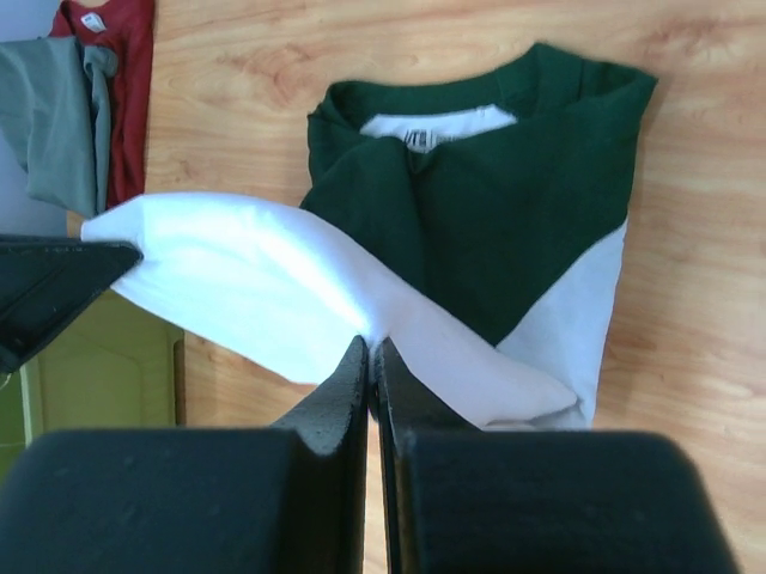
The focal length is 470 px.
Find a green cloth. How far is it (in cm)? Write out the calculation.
Location: (54, 95)
Opposite edges: (58, 38), (58, 205)
Size in pixels = 205 − 38 = 167 px
True size ≈ 18.8 cm
Distance = focal length × true size / size in pixels = 470 × 18.8 / 167 = 52.9 cm
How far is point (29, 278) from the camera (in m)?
0.23
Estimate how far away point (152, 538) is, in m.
0.03
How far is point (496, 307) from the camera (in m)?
0.32
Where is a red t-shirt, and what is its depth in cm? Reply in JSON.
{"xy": [126, 18], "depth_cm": 51.7}
